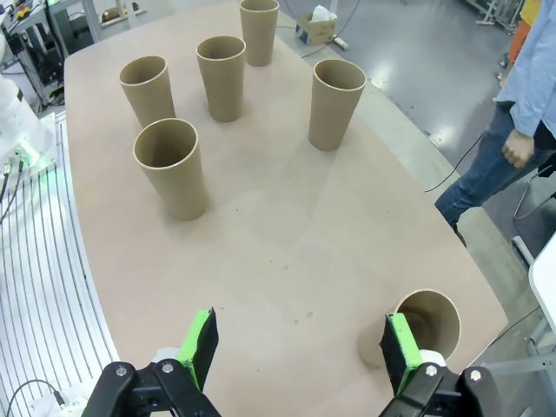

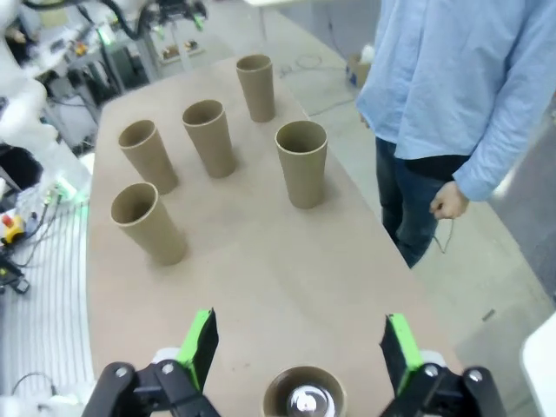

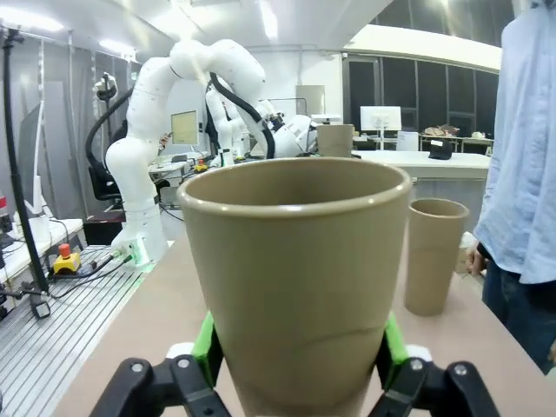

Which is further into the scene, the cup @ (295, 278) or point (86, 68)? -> Farther: point (86, 68)
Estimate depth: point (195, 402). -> Point (195, 402) sits about 0.075 metres away.
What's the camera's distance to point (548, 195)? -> Depth: 0.396 metres.
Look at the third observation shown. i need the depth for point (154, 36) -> 3.887 metres, roughly.
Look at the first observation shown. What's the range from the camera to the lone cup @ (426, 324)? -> Estimated at 0.351 metres.
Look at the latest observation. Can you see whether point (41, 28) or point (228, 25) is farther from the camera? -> Probably point (228, 25).
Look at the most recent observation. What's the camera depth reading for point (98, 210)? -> It's roughly 4.200 metres from the lens.
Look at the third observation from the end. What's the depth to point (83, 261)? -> The camera is 0.600 metres from point (83, 261).
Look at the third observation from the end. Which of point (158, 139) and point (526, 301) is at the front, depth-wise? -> Point (158, 139), I think.
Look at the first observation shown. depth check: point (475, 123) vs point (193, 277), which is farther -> Point (475, 123) is the farther one.
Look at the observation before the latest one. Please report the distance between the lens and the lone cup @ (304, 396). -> Roughly 0.349 metres from the viewpoint.
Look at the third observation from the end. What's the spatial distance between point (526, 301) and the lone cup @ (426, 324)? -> 1.646 metres or so.
